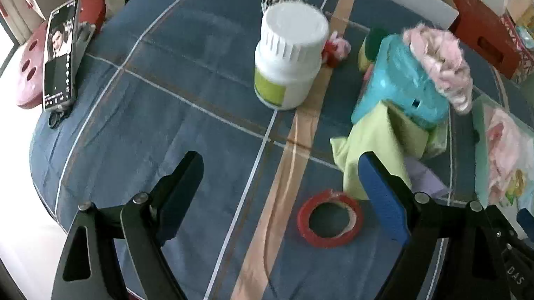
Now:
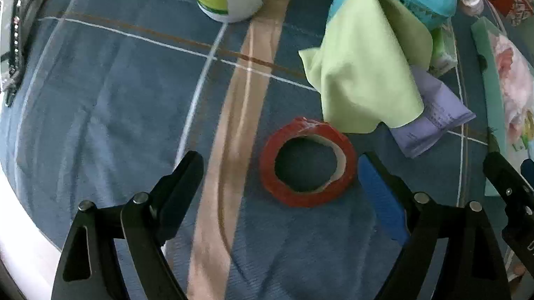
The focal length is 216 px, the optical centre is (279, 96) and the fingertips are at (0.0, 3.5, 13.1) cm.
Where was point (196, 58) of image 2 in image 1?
[254, 138]
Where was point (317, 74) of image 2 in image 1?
[343, 160]
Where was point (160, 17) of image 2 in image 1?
[221, 95]
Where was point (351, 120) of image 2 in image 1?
[362, 192]
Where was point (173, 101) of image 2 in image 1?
[236, 170]
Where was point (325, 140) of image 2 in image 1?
[343, 205]
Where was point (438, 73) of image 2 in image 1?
[430, 156]
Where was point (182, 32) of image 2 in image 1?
[241, 112]
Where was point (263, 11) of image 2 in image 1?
[305, 102]
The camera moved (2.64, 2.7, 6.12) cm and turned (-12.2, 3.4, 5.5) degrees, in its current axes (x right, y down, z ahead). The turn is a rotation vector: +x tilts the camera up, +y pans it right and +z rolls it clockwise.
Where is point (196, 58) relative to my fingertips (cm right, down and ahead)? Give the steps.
Match in image 1: (254, 138)
Lens distortion: too large to triangulate
Estimated depth ≈ 14.9 cm
Right of the camera ≈ -6.1 cm
Down from the camera ≈ -2.8 cm
From the fingertips = (right, down, depth) - fingertips = (-6.1, -2.8, 14.9) - (0.0, 3.5, 13.1) = (-6.1, -6.3, 1.8) cm
Is that point where the fingertips would close? no
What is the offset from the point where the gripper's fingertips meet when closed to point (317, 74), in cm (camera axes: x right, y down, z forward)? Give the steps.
Match in image 1: (343, 160)
Lens distortion: too large to triangulate
Estimated depth ≈ 14.4 cm
Right of the camera = (x - centre x) * depth / focal length = (317 - 279) * 14.4 / 216 = 2.5 cm
Down from the camera = (y - centre y) * depth / focal length = (74 - 96) * 14.4 / 216 = -1.5 cm
From the fingertips = (right, down, depth) - fingertips = (2.5, -1.5, 14.4) - (0.0, 3.5, 13.1) = (2.5, -5.0, 1.3) cm
Is that point where the fingertips would close? no
